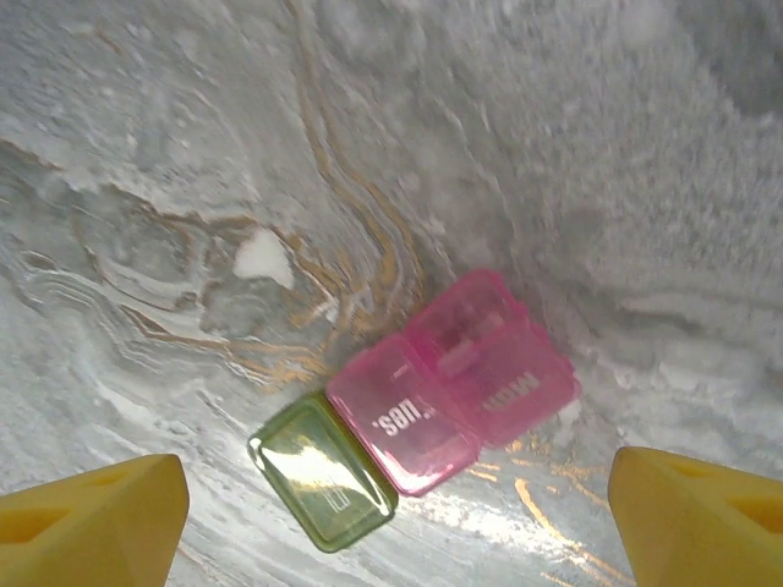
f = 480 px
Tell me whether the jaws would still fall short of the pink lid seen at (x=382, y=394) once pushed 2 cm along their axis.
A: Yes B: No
A
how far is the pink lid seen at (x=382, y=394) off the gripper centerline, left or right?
Left by 0.4 cm.
